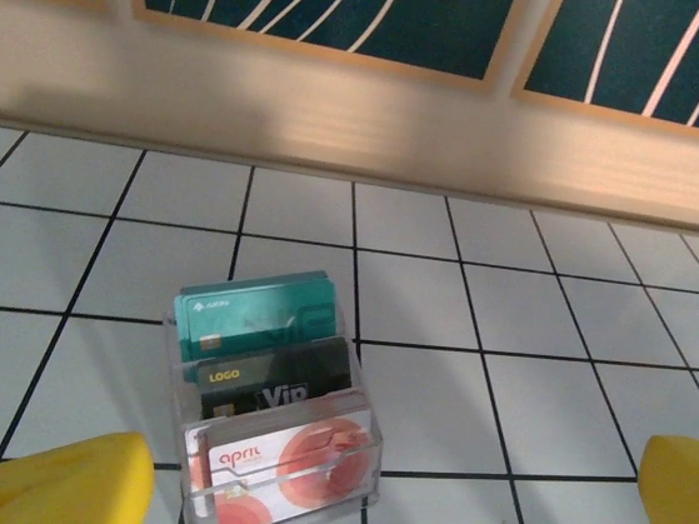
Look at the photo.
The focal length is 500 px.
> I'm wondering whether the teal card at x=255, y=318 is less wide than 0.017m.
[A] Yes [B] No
[B] No
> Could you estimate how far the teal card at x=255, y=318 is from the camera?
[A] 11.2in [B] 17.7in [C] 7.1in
[A] 11.2in
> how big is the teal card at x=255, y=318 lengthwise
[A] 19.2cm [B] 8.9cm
[B] 8.9cm
